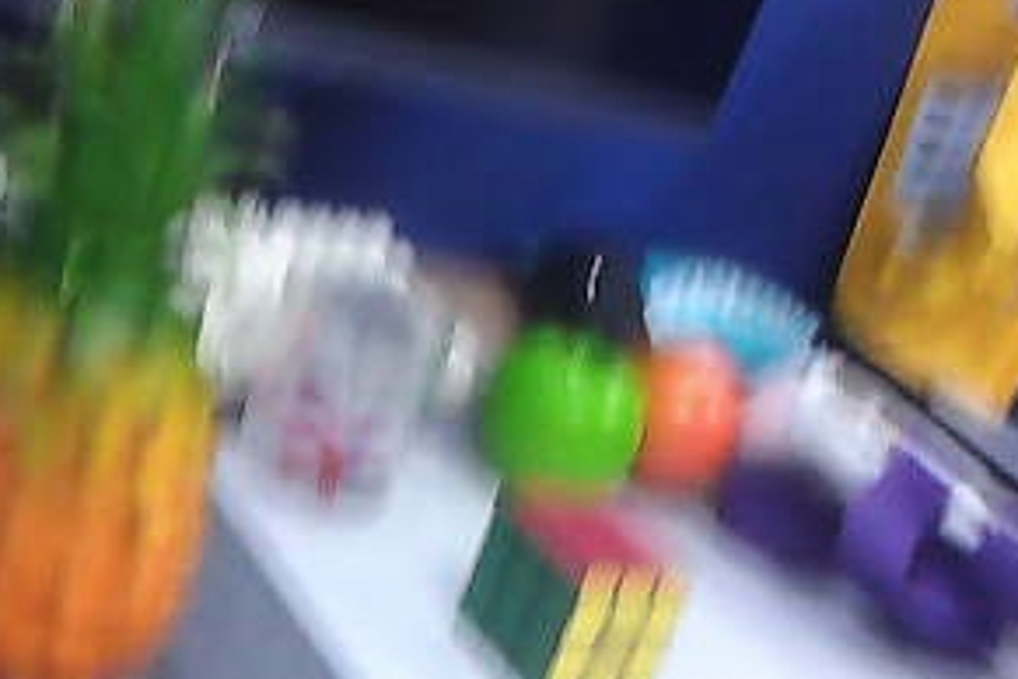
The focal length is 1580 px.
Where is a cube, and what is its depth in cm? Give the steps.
Position in the image: (575, 596)
Endpoints: (474, 576), (666, 642)
Size in pixels = √((666 - 474)² + (642 - 576)²) = 203 px
True size ≈ 7.6 cm
Distance from the camera = focal length × true size / size in pixels = 1580 × 7.6 / 203 = 59.2 cm
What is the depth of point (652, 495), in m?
0.826
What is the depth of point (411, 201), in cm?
96.8
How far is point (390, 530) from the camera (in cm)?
69.9
